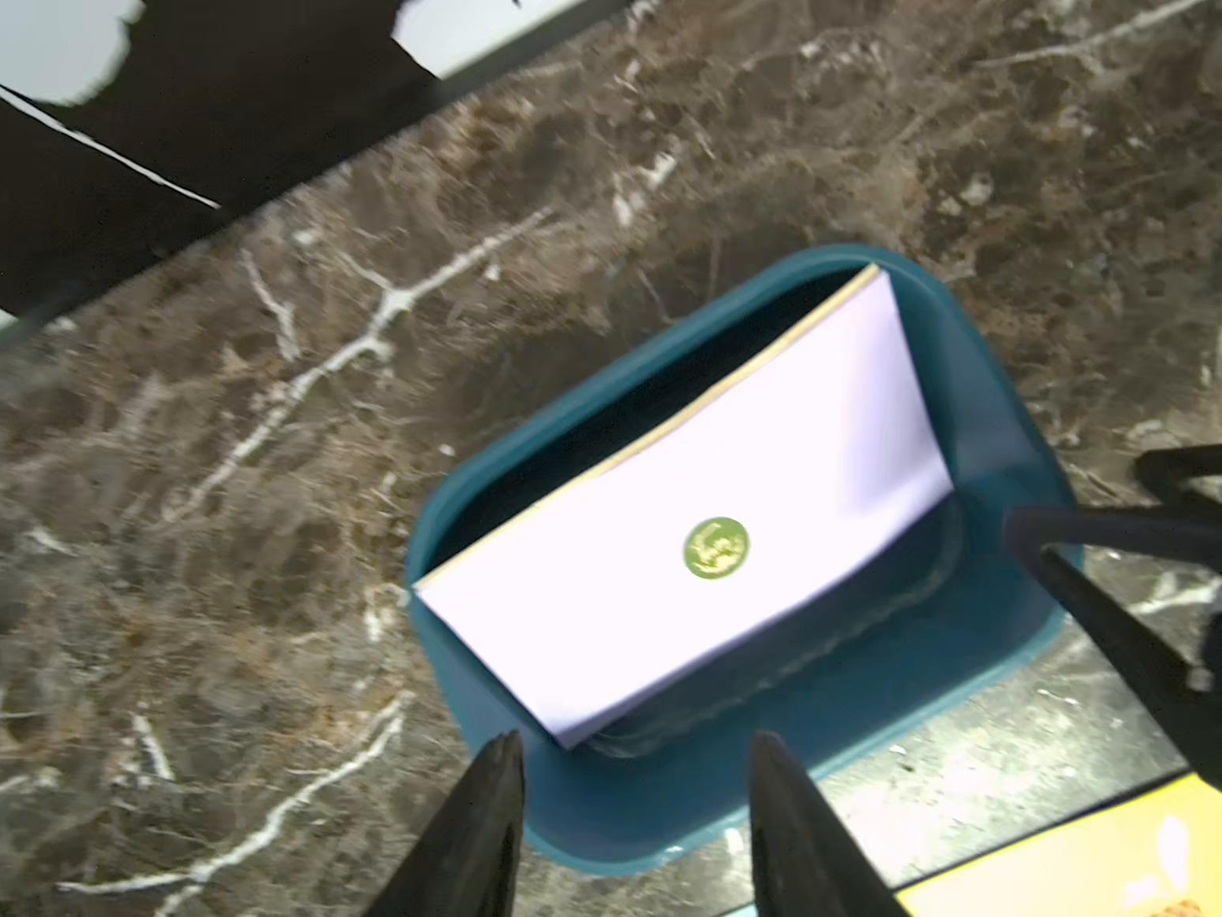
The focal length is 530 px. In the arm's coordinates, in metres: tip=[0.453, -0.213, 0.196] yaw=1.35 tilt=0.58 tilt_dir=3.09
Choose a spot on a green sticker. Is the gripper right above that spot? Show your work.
Green sticker: at (718, 542)
Going straight down, the gripper lands at: (660, 614)
Error right in the picture ≈ 0.026 m
Error up in the picture ≈ 0.030 m
Picture right, in the arm's axes = (cos(yaw), sin(yaw)) = (cos(1.35), sin(1.35)) = (0.219, 0.976)
Picture up, in the arm's axes = (-sin(yaw), cos(yaw)) = (-0.976, 0.219)
Move = error right × picture right + error up × picture up = 0.026 × (0.219, 0.976) + 0.030 × (-0.976, 0.219) = (-0.024, 0.032) m
Goal = tip + move = (0.453, -0.213) + (-0.024, 0.032) = (0.429, -0.181) m
Distance to move = √((-0.024)² + 0.032²) = 0.040 m
Lined up (within 0.02 m)? 0.040 ≥ 0.02, so no
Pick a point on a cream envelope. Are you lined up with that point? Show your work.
Cream envelope: at (755, 499)
Going straight down, the gripper lands at: (660, 614)
Error right in the picture ≈ 0.041 m
Error up in the picture ≈ 0.048 m
Picture right, in the arm's axes = (cos(yaw), sin(yaw)) = (cos(1.35), sin(1.35)) = (0.219, 0.976)
Picture up, in the arm's axes = (-sin(yaw), cos(yaw)) = (-0.976, 0.219)
Move = error right × picture right + error up × picture up = 0.041 × (0.219, 0.976) + 0.048 × (-0.976, 0.219) = (-0.038, 0.051) m
Goal = tip + move = (0.453, -0.213) + (-0.038, 0.051) = (0.415, -0.162) m
Distance to move = √((-0.038)² + 0.051²) = 0.064 m
Lined up (within 0.02 m)? 0.064 ≥ 0.02, so no
